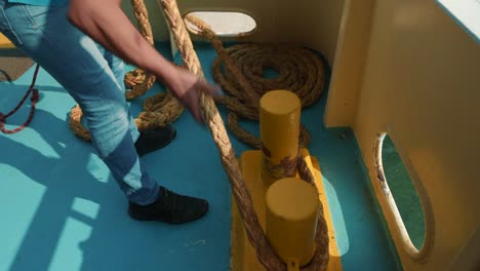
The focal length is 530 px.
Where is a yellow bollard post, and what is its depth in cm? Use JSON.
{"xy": [279, 133], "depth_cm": 161.0}
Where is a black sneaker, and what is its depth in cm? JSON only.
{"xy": [169, 208], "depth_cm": 183.0}
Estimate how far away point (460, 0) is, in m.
1.407
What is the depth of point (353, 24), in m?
1.862
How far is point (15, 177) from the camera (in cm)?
207.5
